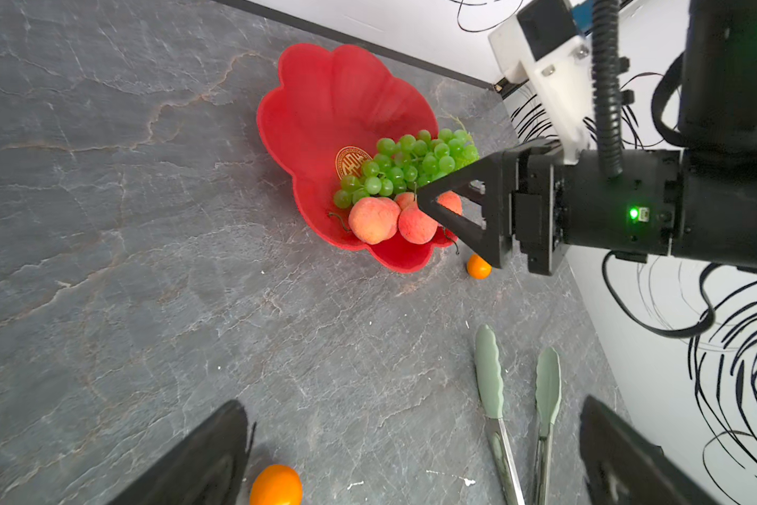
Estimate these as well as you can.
Only counting the approach direction, the peach at 374,214 is forward of the fingertip plane by 233mm.
Only counting the approach direction, the small orange at 275,497 is forward of the fingertip plane by 69mm.
Only counting the approach direction, the red fruit bowl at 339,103 is forward of the fingertip plane by 372mm.
